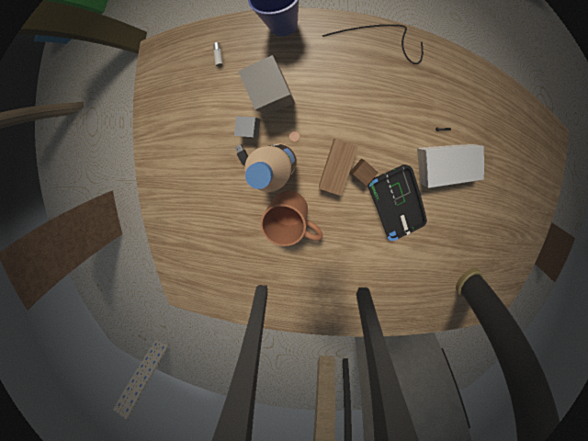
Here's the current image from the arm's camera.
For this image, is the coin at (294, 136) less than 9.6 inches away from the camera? No.
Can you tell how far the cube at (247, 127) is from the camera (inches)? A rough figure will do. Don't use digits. Twelve inches.
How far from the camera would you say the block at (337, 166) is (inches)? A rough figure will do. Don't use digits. Thirteen inches.
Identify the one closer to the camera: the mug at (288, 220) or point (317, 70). Point (317, 70).
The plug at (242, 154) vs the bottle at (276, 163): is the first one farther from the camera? Yes.
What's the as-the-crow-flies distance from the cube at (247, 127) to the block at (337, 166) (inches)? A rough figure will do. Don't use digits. Six inches.
